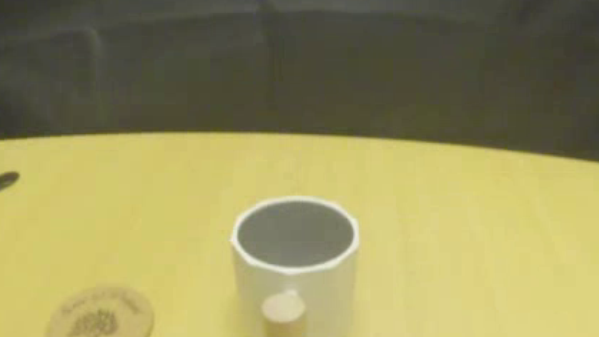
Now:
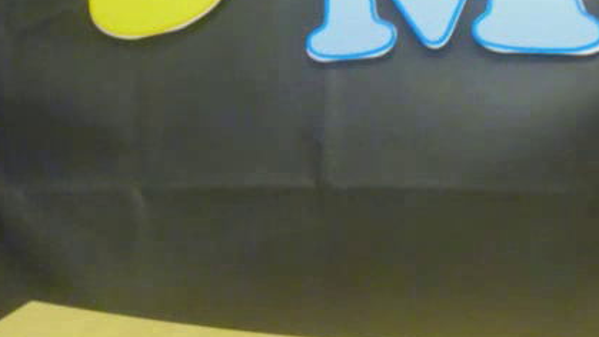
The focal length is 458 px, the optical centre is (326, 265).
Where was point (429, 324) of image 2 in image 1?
[357, 130]
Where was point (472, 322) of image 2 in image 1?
[393, 128]
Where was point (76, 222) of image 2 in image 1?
[32, 70]
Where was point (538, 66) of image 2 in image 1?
out of view
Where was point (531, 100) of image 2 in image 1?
out of view
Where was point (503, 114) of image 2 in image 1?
out of view
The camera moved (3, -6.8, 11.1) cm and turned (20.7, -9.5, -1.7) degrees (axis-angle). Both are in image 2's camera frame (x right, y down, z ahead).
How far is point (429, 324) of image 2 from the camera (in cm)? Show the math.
Match in image 1: (357, 130)
Lens distortion: too large to triangulate
Estimated depth: about 57.5 cm
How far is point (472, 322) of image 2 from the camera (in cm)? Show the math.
Match in image 1: (393, 128)
Lens distortion: too large to triangulate
Estimated depth: about 55.4 cm
